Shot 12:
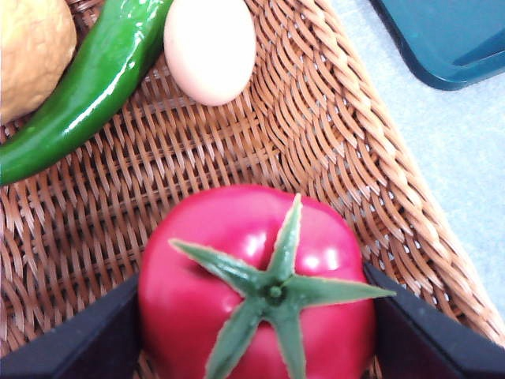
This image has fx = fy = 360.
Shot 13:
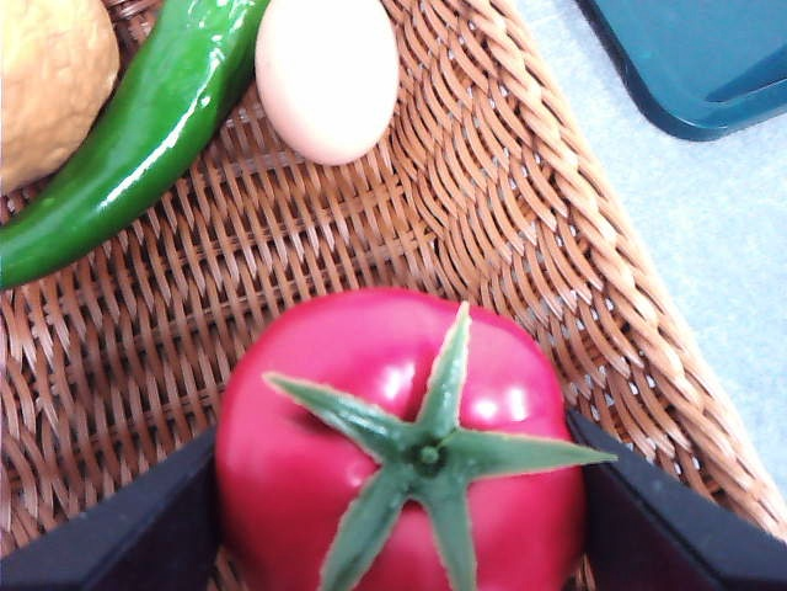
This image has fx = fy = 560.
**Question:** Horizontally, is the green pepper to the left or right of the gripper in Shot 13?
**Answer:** Left.

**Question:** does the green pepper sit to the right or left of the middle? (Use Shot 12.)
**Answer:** Left.

